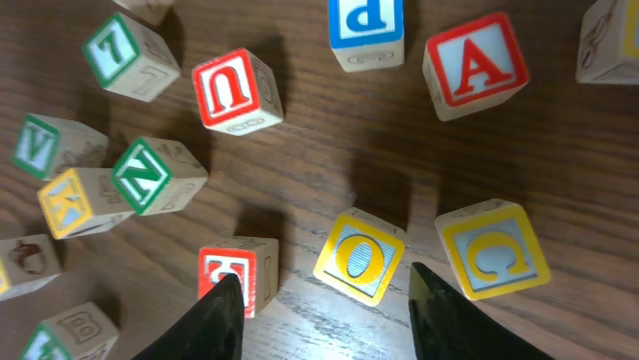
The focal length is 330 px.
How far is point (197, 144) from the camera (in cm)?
18.6
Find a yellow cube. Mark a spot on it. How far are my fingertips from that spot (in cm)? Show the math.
Where the fingertips would meet: pixel (315, 297), depth ≈ 9.5 cm
Yellow cube: pixel (486, 234), depth ≈ 11.8 cm
Ahead = object depth - fingertip depth = 11.8 - 9.5 = 2.3 cm
Right of the fingertips ≈ 6.3 cm
Down from the fingertips ≈ -1.4 cm
Total distance = √(ahead² + right² + down²) = √(2.3² + 6.3² + (-1.4)²) = 6.9 cm
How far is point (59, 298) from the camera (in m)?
0.215
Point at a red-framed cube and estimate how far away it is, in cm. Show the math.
Position in the image: (234, 79)
Edge pixels: (198, 103), (274, 83)
Apparent span = √((274 - 198)² + (103 - 83)²) = 79 px
Real span ≈ 3.8 cm
Distance from the camera = focal length · real span / apparent span = 330 · 3.8 / 79 = 15.9 cm
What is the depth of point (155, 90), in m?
0.189
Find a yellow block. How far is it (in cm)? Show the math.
Position in the image: (63, 198)
Edge pixels: (54, 179), (75, 228)
Apparent span = √((75 - 54)² + (228 - 179)²) = 53 px
Real span ≈ 3.0 cm
Distance from the camera = focal length · real span / apparent span = 330 · 3.0 / 53 = 18.7 cm
